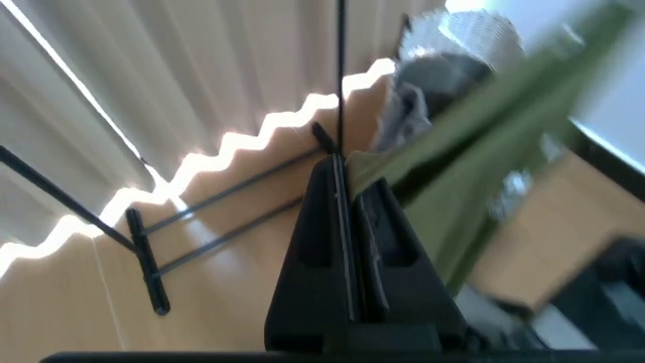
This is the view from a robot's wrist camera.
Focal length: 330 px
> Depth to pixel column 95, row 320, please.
100.2 centimetres
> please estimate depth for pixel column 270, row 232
112.7 centimetres
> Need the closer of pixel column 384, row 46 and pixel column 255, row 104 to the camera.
pixel column 255, row 104
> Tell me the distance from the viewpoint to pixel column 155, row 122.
102.7 centimetres
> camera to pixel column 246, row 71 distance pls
105.7 centimetres
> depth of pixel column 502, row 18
99.0 centimetres
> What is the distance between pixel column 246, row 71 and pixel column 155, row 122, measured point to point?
32.6 centimetres
